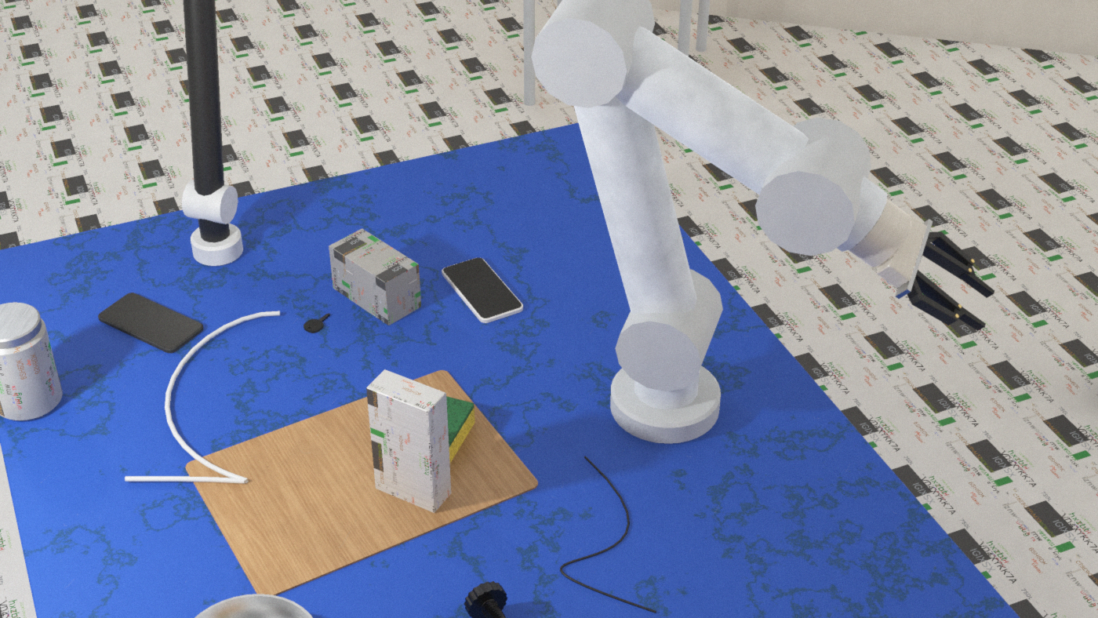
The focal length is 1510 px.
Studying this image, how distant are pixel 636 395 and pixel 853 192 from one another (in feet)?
1.496

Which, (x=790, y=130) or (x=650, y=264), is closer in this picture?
(x=790, y=130)

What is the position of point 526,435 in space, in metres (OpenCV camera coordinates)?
(-0.029, 0.164, 1.959)

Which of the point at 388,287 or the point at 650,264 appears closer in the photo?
the point at 650,264

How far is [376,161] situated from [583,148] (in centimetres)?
119.5

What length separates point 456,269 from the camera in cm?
223.0

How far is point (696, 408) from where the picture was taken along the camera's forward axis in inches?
76.72

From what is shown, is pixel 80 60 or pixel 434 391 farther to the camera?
pixel 80 60

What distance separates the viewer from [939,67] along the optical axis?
3976 millimetres

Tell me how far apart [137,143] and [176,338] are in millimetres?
1696

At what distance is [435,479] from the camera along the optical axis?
1.818 m

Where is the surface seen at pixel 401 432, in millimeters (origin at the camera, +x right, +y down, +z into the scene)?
(-175, 146, 1789)

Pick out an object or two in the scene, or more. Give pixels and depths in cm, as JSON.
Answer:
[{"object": "phone", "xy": [482, 290], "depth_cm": 218.9}]

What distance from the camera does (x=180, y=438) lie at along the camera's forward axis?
76.32 inches

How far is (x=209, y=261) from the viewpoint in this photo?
2.237 meters

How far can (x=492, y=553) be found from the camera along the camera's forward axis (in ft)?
5.896

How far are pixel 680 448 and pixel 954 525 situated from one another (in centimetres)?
93.6

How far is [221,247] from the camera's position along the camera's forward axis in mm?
2228
